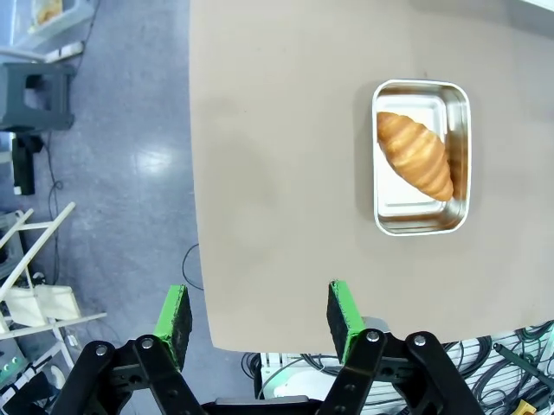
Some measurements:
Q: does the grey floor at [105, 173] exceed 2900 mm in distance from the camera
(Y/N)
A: N
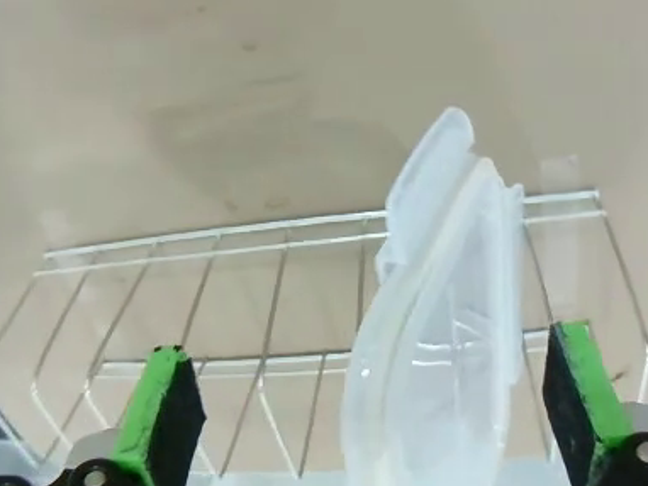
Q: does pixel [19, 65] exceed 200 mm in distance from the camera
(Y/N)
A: Y
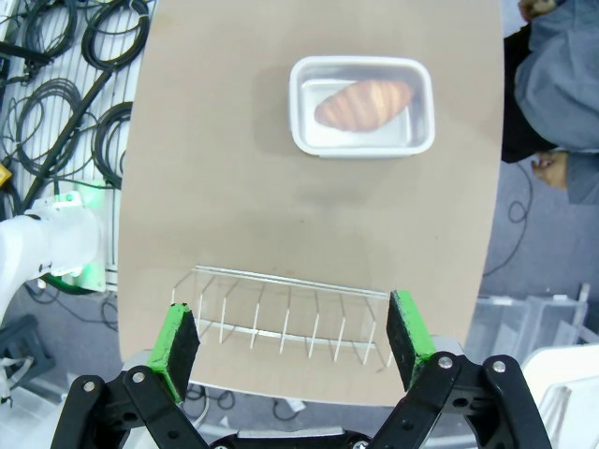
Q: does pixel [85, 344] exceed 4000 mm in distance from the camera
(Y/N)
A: N
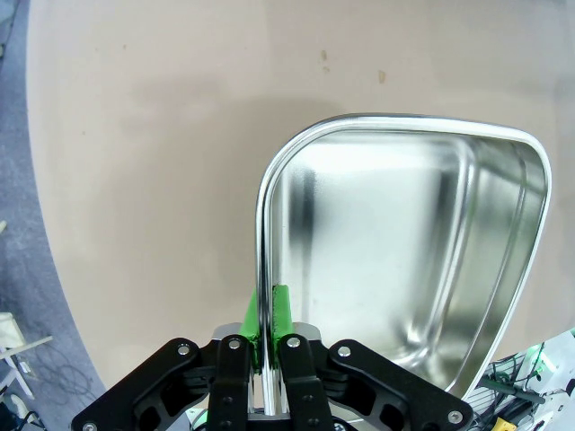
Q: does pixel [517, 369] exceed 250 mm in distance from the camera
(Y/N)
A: Y
